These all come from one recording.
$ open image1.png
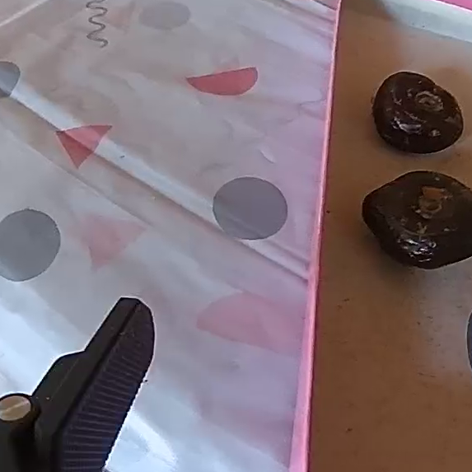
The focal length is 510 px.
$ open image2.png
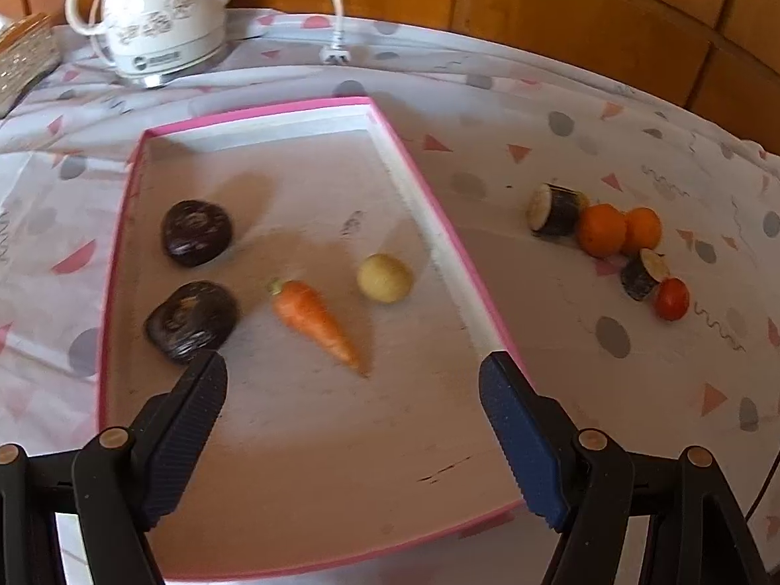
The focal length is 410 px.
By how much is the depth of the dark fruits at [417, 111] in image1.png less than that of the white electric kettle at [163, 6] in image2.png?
10.9cm

